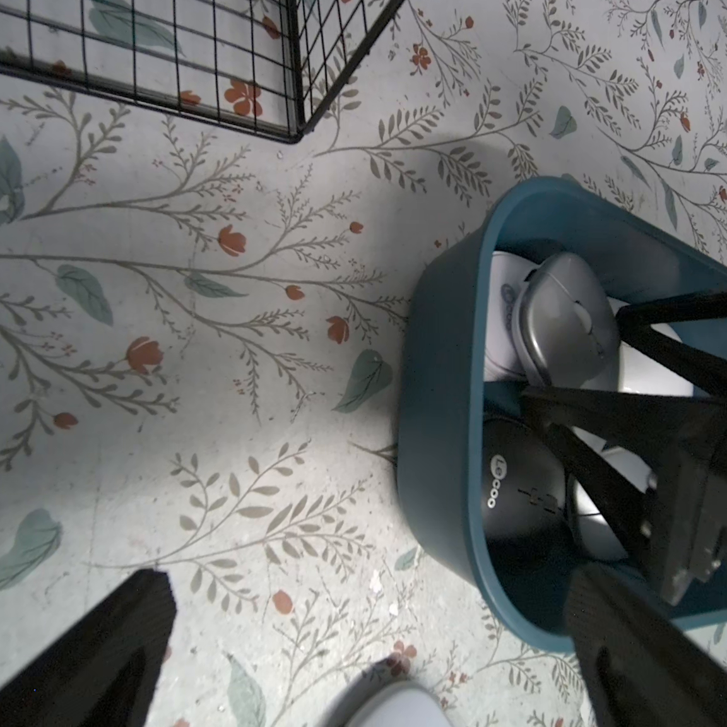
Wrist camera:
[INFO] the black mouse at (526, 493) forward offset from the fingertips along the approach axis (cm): 7.7
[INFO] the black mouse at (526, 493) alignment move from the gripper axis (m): right by 0.072; down by 0.050
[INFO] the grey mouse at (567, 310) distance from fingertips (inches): 6.1
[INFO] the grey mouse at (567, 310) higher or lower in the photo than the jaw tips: higher
